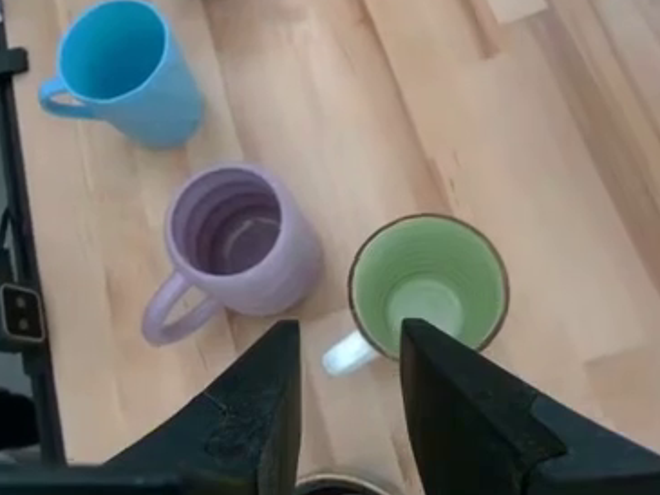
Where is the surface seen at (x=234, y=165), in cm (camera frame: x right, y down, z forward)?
(-6.0, -5.2, 36.5)

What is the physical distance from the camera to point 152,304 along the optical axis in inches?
14.31

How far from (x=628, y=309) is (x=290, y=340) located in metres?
0.380

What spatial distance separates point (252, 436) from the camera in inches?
2.53

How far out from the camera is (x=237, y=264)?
17.61 inches

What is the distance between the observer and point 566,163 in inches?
17.50

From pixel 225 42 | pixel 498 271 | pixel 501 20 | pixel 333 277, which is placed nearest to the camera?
pixel 498 271

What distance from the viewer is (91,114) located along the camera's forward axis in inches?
18.16

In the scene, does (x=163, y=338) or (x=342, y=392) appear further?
(x=342, y=392)

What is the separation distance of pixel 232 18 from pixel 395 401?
360mm

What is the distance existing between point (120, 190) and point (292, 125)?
158 millimetres

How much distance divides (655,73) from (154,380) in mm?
448

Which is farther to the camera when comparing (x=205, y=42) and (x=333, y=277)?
(x=205, y=42)

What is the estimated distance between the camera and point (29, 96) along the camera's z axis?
1.761ft

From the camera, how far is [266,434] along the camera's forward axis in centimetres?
6.5

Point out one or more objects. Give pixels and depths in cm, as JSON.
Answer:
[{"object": "green mug", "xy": [429, 288], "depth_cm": 42.1}]

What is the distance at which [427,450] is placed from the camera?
9.2cm

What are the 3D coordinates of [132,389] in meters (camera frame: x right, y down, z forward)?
(-0.152, 0.110, 0.446)
